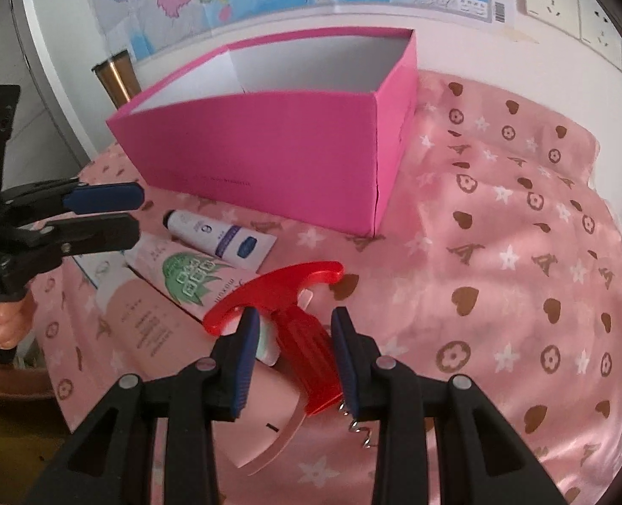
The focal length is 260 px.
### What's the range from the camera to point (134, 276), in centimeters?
15.7

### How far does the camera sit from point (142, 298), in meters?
0.141

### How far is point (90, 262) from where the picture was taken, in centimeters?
18.5

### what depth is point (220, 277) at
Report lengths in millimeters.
152

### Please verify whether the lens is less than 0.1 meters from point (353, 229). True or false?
False.

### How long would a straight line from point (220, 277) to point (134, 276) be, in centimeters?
7.2

